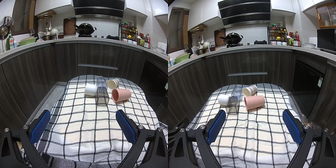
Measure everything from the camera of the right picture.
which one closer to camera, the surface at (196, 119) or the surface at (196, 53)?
surface at (196, 119)
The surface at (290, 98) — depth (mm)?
1179
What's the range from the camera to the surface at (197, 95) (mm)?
942
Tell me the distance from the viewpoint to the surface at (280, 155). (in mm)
189
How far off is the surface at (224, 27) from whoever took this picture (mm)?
1287
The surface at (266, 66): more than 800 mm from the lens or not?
Yes.
